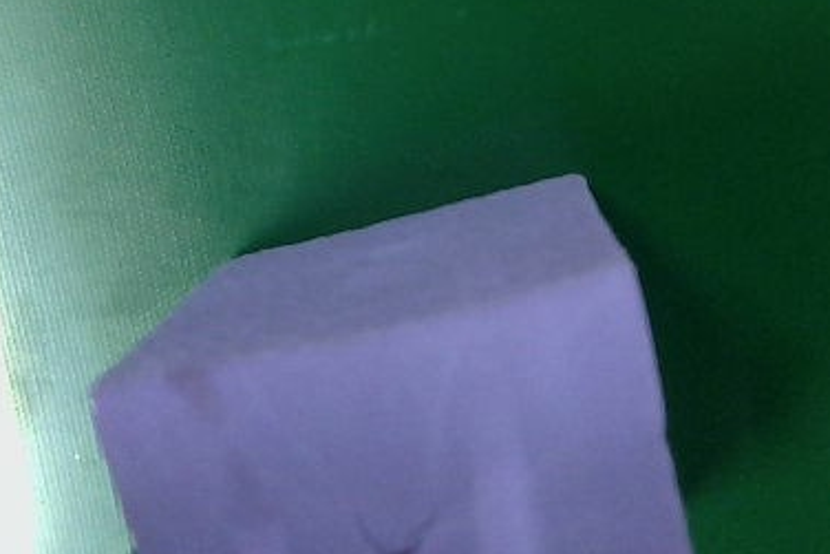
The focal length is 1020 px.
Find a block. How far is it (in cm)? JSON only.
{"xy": [420, 457], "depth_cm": 11.5}
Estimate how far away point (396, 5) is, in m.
0.160
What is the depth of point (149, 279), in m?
0.167
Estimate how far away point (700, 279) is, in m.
0.161
